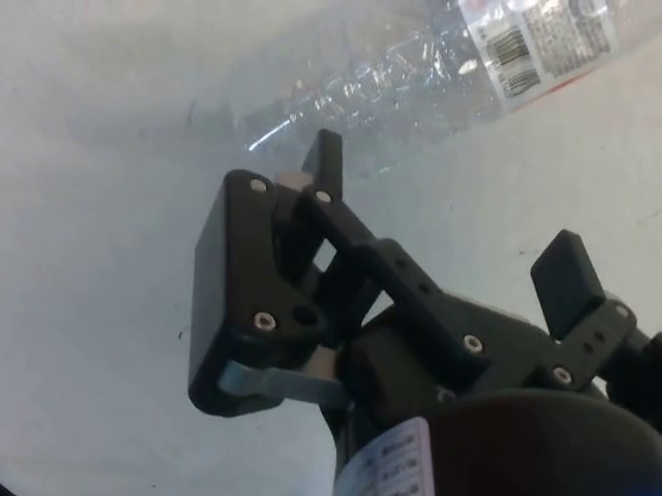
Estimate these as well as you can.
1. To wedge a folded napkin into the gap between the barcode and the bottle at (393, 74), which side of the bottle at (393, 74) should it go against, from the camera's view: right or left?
right
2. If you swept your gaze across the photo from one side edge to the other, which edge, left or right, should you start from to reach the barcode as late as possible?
left
